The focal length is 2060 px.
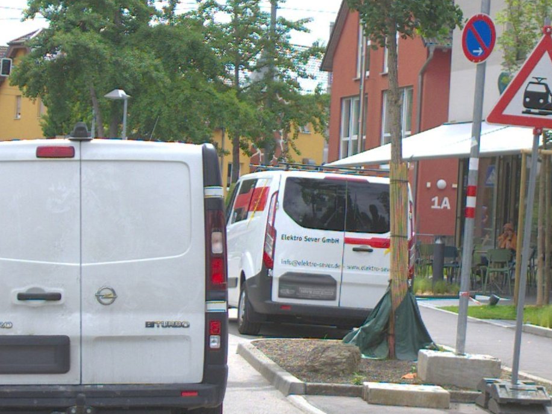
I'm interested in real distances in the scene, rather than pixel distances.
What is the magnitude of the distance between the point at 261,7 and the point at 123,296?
61.1 m

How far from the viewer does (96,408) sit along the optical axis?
39.5ft

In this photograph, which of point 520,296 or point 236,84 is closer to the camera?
point 520,296

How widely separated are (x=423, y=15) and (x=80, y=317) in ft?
25.8

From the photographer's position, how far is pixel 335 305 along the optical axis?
926 inches

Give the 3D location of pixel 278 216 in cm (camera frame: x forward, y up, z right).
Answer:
(2363, -10, 2)

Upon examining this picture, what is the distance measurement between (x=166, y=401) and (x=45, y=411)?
2.35 feet

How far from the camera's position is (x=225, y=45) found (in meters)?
64.5

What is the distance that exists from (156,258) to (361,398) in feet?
14.3

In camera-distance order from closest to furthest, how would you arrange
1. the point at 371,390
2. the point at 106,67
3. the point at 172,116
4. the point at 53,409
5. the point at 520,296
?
the point at 53,409, the point at 371,390, the point at 520,296, the point at 106,67, the point at 172,116

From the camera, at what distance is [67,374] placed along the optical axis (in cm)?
1222

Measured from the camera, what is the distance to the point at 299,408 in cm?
1566

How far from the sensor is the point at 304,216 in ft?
77.3

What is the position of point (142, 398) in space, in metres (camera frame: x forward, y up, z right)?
(12.23, -1.13, -0.79)

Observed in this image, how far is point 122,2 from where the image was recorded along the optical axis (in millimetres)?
57321

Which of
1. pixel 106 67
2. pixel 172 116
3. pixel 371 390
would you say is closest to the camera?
pixel 371 390

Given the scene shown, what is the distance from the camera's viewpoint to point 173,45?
6468cm

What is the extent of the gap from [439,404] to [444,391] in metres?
0.40

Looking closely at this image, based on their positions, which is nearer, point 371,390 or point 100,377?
point 100,377

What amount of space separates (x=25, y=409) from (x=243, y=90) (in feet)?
210

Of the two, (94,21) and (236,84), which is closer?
(94,21)

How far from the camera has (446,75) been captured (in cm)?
5498

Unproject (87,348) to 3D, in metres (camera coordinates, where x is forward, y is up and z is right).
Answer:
(12.19, -0.83, -1.12)
